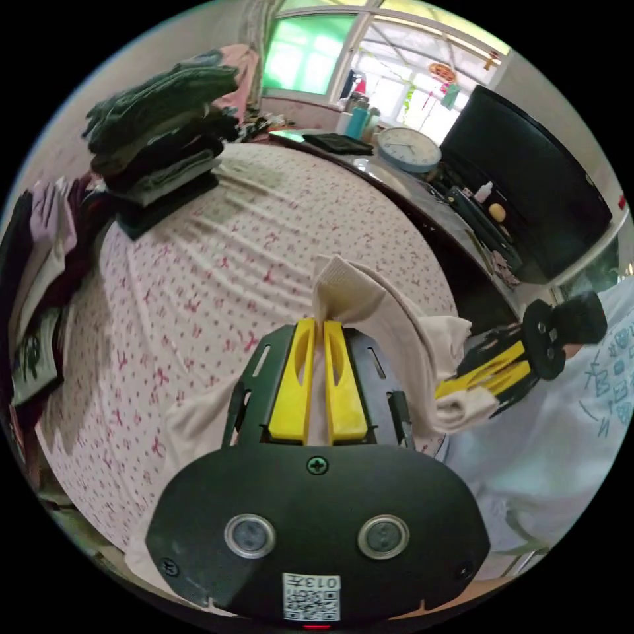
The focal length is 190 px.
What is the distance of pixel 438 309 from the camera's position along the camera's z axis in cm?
30.2

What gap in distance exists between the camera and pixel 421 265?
335 mm

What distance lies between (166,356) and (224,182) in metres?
0.372

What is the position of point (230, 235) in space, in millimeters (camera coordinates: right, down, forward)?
(-141, -135, 254)

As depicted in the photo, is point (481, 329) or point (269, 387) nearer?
point (269, 387)

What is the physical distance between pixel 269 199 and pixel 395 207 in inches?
12.46

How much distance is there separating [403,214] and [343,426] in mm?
505

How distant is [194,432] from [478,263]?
2.278 feet

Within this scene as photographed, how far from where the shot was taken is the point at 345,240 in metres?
0.305

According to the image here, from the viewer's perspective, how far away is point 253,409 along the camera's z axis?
67 millimetres

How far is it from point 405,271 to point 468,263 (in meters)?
0.302

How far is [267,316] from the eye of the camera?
22.1 cm

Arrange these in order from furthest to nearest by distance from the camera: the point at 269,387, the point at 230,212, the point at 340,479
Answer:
the point at 230,212
the point at 269,387
the point at 340,479

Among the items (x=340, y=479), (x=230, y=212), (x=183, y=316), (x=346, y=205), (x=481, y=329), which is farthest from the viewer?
(x=481, y=329)

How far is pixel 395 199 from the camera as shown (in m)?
0.430

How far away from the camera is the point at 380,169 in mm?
475

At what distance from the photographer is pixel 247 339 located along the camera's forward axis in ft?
0.670

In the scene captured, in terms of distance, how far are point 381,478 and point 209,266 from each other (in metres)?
0.282

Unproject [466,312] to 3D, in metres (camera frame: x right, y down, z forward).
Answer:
(0.526, -0.034, 0.544)

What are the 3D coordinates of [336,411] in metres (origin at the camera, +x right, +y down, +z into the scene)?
(0.006, 0.035, 0.068)

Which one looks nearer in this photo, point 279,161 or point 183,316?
point 183,316

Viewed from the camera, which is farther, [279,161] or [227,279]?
[279,161]

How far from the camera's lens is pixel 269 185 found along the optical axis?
32.8cm
